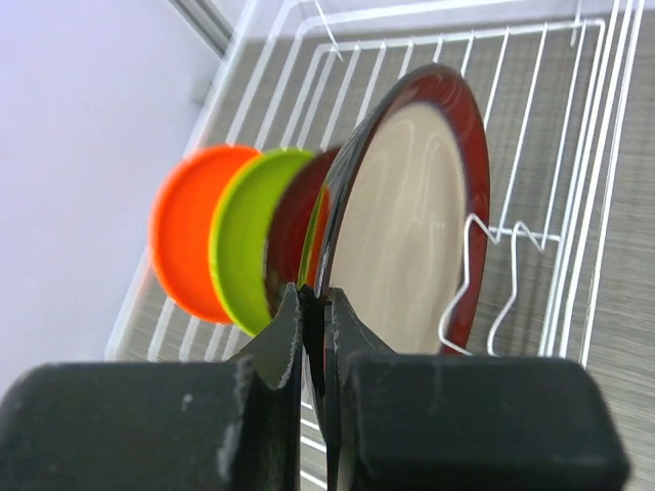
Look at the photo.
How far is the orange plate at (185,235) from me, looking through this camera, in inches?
12.1 in.
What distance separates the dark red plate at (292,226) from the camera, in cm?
24.3 cm.
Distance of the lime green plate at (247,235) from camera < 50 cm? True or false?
True.
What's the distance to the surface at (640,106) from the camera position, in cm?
31.1 cm.
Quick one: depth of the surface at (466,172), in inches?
9.4 in.
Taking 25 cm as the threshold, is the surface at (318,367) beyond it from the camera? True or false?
False.
